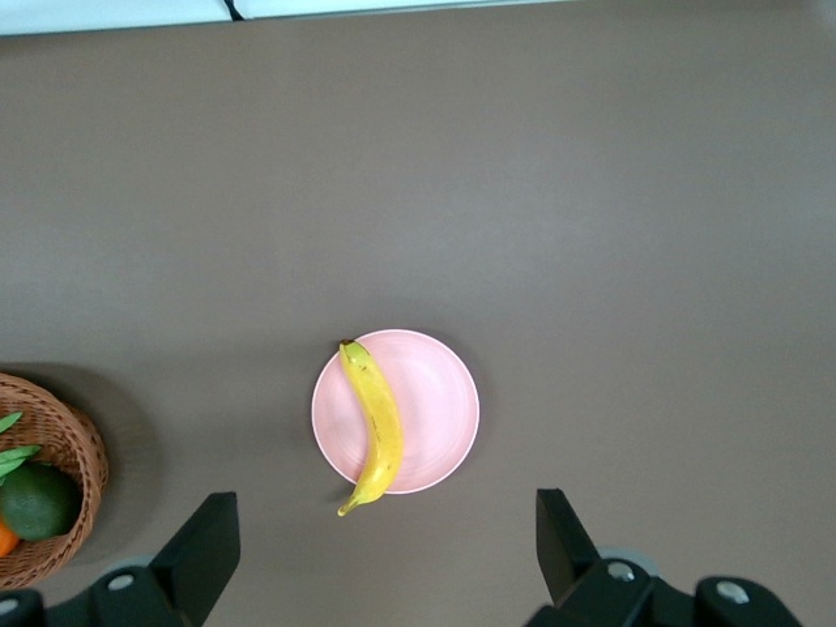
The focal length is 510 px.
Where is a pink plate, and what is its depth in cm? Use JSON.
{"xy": [434, 388], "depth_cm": 61.0}
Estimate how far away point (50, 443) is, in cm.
59.1
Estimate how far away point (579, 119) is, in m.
0.594
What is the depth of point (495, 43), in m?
0.585
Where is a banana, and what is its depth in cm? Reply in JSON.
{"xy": [384, 457], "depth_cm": 58.4}
